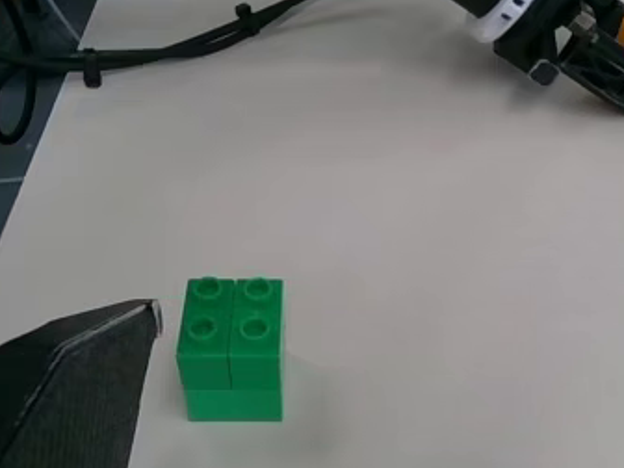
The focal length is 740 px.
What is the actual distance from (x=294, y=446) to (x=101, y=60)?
23.5 cm

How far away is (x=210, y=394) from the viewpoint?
22.7cm

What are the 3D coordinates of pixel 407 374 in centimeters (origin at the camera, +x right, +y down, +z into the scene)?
(3.3, 4.8, 25.3)

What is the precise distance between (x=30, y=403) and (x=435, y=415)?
191mm

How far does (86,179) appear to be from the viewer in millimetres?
325

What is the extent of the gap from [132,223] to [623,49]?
23.8 centimetres

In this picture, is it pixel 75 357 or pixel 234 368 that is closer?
pixel 75 357

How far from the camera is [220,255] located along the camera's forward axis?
293 mm

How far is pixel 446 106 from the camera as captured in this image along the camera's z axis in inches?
14.47

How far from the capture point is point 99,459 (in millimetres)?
81

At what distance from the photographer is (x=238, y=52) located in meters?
0.398

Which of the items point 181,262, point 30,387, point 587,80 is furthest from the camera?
point 587,80

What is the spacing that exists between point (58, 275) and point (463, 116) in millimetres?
201

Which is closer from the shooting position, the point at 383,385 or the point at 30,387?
the point at 30,387

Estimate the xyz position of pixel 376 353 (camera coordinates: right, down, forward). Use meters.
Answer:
(0.023, 0.042, 0.259)

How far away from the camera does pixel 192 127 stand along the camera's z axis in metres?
0.352

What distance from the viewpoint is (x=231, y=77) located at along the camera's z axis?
38.2 centimetres

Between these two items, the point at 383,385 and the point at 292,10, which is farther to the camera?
the point at 292,10

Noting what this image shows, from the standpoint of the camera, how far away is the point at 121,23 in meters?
0.419

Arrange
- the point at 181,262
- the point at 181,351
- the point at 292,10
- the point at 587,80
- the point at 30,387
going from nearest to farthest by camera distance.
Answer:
the point at 30,387 → the point at 181,351 → the point at 181,262 → the point at 587,80 → the point at 292,10

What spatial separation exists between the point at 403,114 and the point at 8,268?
7.50 inches

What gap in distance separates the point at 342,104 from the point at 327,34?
0.066 metres

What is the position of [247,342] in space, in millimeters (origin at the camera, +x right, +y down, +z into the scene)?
(-18, 31, 214)
